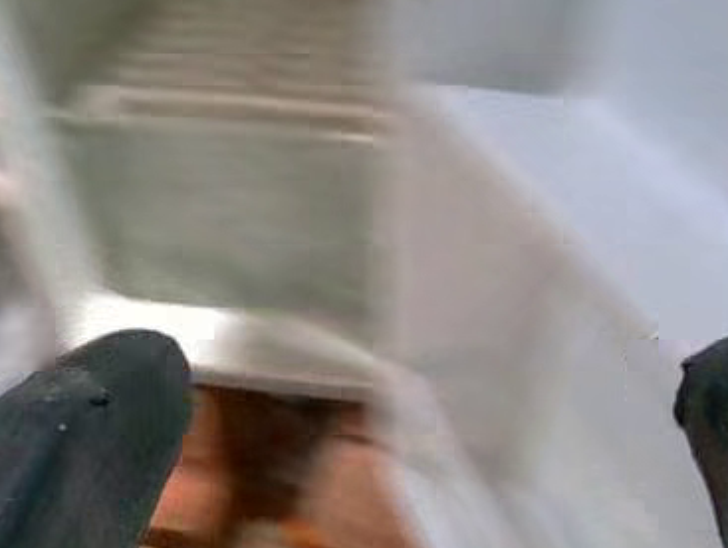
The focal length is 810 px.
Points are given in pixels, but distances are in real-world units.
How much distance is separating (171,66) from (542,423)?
494mm

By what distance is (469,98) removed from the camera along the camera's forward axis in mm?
426

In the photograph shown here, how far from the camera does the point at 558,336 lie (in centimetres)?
49.9

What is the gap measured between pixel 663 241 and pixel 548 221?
51 millimetres

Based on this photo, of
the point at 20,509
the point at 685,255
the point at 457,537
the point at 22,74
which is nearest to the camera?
the point at 20,509

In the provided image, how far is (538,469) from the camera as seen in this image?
1.846 ft

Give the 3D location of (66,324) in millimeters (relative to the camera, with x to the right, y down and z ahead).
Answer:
(-304, 52, 826)

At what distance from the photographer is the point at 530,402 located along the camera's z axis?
551mm

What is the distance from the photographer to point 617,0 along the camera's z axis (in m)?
0.382

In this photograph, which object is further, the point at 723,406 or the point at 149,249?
the point at 149,249

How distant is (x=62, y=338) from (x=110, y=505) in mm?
805

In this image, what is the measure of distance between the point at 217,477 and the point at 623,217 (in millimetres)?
681

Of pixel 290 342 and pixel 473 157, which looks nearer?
pixel 473 157

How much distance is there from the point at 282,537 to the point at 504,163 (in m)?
0.652

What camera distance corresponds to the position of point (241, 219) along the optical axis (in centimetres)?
82.0

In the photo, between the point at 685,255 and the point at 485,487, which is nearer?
the point at 685,255

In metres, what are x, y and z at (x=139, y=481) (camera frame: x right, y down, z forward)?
(-0.024, 0.022, 0.085)

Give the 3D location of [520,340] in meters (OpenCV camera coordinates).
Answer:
(0.103, 0.044, 0.525)

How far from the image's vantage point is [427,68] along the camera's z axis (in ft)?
1.412

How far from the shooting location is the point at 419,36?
1.384 ft

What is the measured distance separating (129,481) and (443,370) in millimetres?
480

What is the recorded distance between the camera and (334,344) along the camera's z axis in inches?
32.98

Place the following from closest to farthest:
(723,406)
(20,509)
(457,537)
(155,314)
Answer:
1. (20,509)
2. (723,406)
3. (457,537)
4. (155,314)
